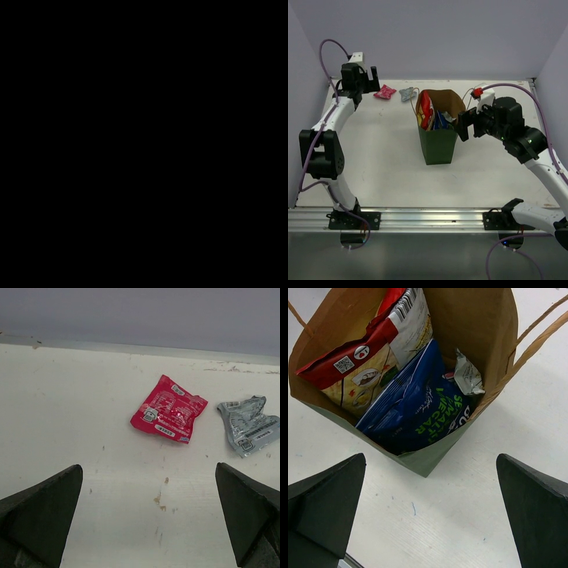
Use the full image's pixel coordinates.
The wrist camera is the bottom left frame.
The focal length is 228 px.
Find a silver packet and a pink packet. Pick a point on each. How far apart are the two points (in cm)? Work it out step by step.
Silver packet: pixel (252, 426), depth ~ 34.3 cm
Pink packet: pixel (168, 409), depth ~ 34.1 cm
Gap across the image ~ 13.0 cm
Depth gap = 34.3 - 34.1 = 0.2 cm
Total distance = sqrt(gap across the image**2 + depth gap**2) = sqrt(13.0**2 + 0.2**2) = 13.0 cm
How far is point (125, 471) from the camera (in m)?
0.324
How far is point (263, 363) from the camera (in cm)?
39.8
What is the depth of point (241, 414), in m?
0.354
